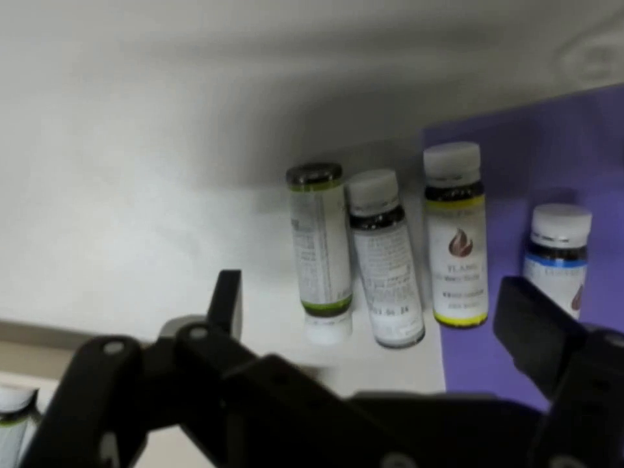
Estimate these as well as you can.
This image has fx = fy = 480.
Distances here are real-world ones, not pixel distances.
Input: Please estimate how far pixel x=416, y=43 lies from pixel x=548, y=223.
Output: 0.094 m.
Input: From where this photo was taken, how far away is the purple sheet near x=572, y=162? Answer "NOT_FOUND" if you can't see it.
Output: 0.219 m.
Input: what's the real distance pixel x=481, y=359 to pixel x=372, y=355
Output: 0.055 m.
